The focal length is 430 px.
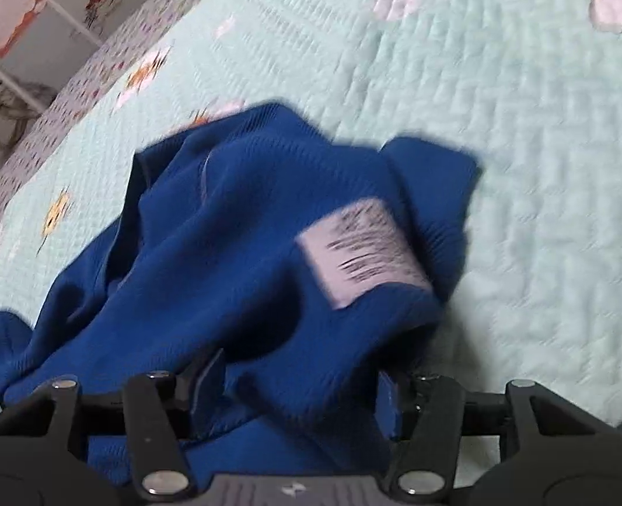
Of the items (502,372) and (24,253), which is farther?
(24,253)

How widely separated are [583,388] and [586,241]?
68 millimetres

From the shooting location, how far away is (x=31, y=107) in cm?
215.0

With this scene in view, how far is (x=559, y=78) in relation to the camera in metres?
0.218

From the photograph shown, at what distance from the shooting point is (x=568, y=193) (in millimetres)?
188

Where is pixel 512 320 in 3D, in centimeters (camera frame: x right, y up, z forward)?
(9.0, -3.0, 17.8)

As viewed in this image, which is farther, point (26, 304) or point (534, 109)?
point (26, 304)

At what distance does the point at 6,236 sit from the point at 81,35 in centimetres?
181.0

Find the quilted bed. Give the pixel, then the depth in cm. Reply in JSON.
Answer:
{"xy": [556, 135], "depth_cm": 20.5}

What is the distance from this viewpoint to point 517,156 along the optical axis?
0.214 metres

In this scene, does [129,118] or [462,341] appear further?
[129,118]

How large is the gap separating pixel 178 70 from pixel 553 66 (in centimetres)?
54.9

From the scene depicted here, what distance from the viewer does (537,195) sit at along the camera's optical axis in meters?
0.198

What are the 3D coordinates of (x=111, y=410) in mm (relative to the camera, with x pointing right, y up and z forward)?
(-43, -34, 82)

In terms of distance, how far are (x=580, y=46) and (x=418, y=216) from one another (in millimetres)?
165

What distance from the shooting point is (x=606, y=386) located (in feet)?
0.453

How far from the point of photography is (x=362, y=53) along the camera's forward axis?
0.343 meters

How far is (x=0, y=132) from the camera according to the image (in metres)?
2.141
